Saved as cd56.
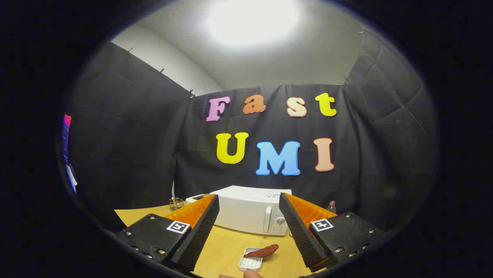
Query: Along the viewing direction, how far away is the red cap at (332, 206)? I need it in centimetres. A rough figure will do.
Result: around 41 centimetres
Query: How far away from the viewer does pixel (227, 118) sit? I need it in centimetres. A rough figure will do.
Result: around 124 centimetres
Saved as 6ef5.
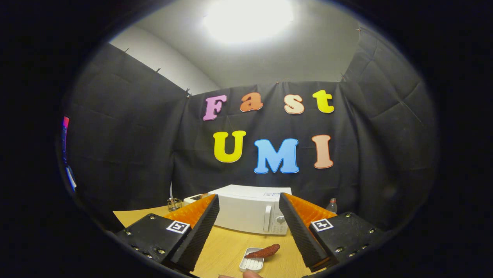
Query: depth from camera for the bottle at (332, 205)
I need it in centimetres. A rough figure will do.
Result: around 40 centimetres
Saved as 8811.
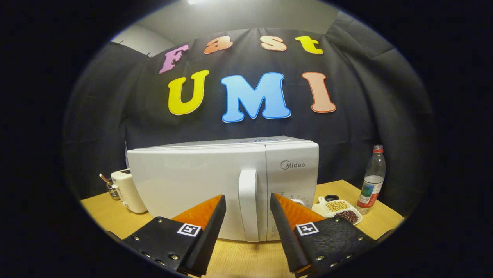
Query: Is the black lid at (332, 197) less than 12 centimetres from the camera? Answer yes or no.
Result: no
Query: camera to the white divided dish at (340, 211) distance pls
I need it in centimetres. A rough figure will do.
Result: around 20 centimetres
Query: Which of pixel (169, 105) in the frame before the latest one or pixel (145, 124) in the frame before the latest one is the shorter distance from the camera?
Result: pixel (145, 124) in the frame before the latest one
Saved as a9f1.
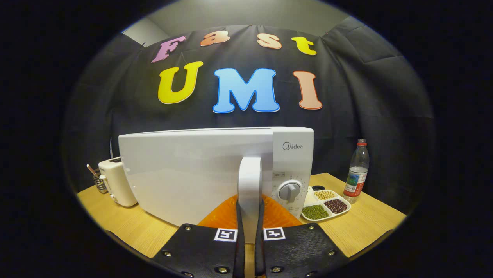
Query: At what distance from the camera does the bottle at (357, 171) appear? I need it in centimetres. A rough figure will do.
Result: around 23 centimetres
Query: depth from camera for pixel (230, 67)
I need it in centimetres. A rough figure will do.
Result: around 63 centimetres
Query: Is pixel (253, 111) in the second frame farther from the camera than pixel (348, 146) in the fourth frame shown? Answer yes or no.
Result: yes
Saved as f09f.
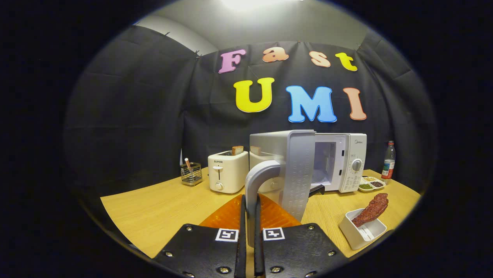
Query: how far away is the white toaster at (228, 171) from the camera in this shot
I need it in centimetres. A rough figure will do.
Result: around 45 centimetres
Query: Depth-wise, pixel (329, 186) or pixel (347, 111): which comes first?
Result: pixel (329, 186)
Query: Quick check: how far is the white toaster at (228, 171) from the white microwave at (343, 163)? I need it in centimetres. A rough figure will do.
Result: around 41 centimetres
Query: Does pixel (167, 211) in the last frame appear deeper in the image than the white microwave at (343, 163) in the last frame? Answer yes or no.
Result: no
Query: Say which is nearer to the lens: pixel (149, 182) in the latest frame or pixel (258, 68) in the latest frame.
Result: pixel (149, 182) in the latest frame
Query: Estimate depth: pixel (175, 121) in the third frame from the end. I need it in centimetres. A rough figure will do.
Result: around 68 centimetres
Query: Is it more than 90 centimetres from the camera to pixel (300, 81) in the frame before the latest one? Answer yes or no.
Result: no
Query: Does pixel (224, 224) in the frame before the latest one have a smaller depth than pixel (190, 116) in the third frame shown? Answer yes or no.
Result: yes
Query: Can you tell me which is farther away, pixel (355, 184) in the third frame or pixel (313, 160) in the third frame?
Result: pixel (355, 184) in the third frame
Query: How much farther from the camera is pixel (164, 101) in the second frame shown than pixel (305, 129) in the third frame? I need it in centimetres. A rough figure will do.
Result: 52 centimetres
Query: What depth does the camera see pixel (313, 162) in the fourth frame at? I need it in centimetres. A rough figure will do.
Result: around 64 centimetres
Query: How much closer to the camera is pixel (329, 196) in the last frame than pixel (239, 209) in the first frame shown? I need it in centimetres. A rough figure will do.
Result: 17 centimetres
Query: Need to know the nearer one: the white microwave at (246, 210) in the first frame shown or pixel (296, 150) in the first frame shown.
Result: the white microwave at (246, 210) in the first frame shown
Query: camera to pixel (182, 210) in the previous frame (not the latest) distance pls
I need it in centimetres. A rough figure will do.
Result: around 16 centimetres
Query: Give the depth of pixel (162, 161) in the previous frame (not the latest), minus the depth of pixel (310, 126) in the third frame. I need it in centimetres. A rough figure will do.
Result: -44 centimetres
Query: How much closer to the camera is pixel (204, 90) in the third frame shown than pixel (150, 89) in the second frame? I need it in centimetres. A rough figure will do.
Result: 28 centimetres
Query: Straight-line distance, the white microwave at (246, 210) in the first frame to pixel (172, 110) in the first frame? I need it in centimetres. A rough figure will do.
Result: around 131 centimetres
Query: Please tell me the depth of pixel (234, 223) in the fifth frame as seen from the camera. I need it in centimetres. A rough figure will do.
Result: around 7 centimetres
